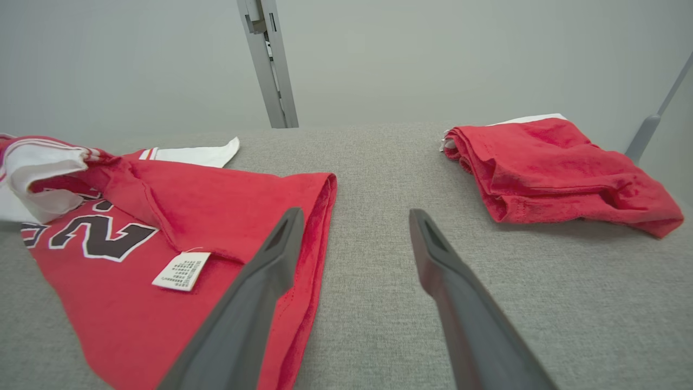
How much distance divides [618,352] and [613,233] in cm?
10.4

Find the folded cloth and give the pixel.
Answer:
(541, 163)

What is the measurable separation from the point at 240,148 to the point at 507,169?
0.30m

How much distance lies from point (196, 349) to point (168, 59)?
77.6cm

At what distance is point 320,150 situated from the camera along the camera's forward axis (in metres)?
0.33

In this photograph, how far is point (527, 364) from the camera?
5.3cm

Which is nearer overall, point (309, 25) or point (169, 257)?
point (169, 257)

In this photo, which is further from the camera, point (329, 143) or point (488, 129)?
point (329, 143)

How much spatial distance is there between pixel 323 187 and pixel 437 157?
0.14m

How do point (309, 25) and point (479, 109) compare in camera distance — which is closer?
point (309, 25)

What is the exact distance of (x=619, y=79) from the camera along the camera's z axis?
612 mm

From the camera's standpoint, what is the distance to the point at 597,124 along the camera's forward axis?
2.243 feet

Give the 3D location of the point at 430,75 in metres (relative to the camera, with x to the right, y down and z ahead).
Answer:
(0.203, -0.281, 0.634)

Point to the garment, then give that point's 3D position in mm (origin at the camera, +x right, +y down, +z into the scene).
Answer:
[216, 200], at (-115, 6, 238)

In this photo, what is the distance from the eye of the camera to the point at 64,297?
17.1cm

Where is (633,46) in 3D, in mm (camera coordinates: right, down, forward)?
(663, -336, 567)

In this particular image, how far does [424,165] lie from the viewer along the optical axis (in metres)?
0.29

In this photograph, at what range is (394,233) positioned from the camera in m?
0.21

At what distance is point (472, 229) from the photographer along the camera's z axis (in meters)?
0.21
